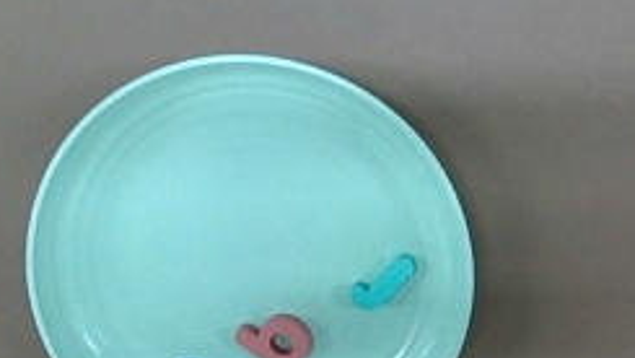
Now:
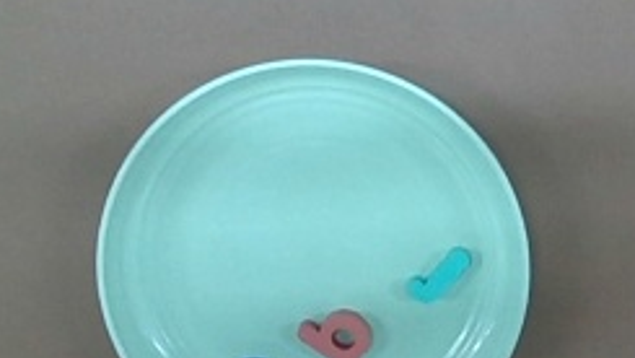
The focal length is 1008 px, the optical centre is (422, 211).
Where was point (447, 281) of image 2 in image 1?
[390, 288]
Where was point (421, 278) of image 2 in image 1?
[364, 284]
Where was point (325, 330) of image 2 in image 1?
[263, 335]
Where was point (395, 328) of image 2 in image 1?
[336, 334]
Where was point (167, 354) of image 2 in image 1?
[100, 353]
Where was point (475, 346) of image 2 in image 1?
[418, 356]
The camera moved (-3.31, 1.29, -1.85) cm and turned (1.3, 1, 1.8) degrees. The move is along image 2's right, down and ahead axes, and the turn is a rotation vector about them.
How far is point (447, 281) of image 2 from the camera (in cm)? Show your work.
Same point in image 1: (390, 288)
Lens distortion: small
With the camera's turn undone = (390, 288) rotated by (-1.3, -1, -1.8) degrees = (375, 312)
Shift in x = 375 - 447 = -72 px
Pixels from centre = 375 - 422 = -47 px
Depth = (focal length · move right - pixels from centre · move ahead) / shift = (1008 · (-3.31) - (-47) · (-1.85)) / (-72) = (-3336.48 - 86.95) / (-72) = -3423.43 / (-72) = 47.5 cm
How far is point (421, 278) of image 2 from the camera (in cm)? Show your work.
Same point in image 1: (364, 284)
Lens distortion: small
With the camera's turn undone = (364, 284) rotated by (-1.3, -1, -1.8) degrees = (349, 309)
Shift in x = 349 - 421 = -72 px
Pixels from centre = 349 - 422 = -73 px
Depth = (focal length · move right - pixels from centre · move ahead) / shift = (1008 · (-3.31) - (-73) · (-1.85)) / (-72) = (-3336.48 - 135.05) / (-72) = -3471.53 / (-72) = 48.2 cm
